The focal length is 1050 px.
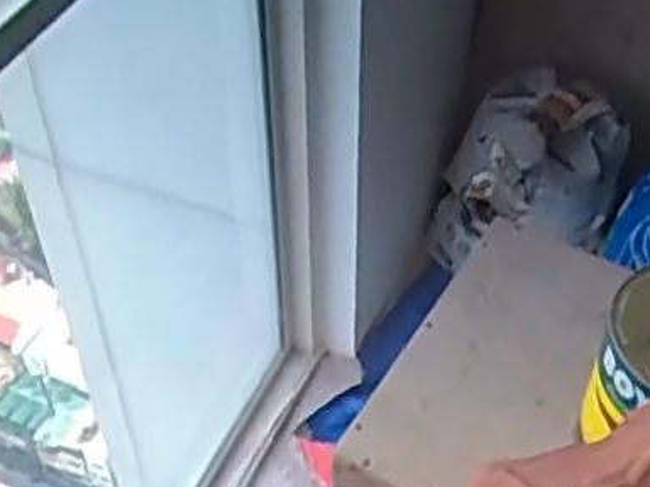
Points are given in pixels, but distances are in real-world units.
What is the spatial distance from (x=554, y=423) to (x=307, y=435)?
0.507 m

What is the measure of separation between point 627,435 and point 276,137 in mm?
928

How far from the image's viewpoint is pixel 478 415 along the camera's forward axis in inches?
43.18

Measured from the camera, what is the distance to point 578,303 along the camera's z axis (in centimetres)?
118.9

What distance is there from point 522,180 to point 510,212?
55 mm

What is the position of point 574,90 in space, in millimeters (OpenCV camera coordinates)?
(344, -211, 1434)

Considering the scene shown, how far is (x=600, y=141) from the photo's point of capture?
4.698ft

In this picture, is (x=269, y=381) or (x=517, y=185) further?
(x=269, y=381)

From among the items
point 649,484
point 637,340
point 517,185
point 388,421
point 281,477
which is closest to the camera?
point 649,484

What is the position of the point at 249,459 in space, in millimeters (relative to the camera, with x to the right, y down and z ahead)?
(-104, 300, 1475)

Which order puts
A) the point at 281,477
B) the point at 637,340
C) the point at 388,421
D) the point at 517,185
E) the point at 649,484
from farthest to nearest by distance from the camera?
the point at 281,477 > the point at 517,185 > the point at 388,421 > the point at 637,340 > the point at 649,484

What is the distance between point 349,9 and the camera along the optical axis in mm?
1316

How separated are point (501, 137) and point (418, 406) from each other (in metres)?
0.428

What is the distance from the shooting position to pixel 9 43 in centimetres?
71.1

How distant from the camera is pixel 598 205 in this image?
4.823 feet

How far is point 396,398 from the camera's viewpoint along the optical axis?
1.083m

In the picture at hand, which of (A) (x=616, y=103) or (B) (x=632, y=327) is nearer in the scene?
(B) (x=632, y=327)

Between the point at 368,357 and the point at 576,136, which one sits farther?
the point at 368,357

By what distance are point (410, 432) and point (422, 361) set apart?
82mm

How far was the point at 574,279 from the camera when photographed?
122.7cm

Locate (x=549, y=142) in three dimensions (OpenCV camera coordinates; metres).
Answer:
(0.296, -0.133, 1.376)

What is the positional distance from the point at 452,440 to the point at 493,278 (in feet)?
0.684

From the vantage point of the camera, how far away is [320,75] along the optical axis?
4.501 ft
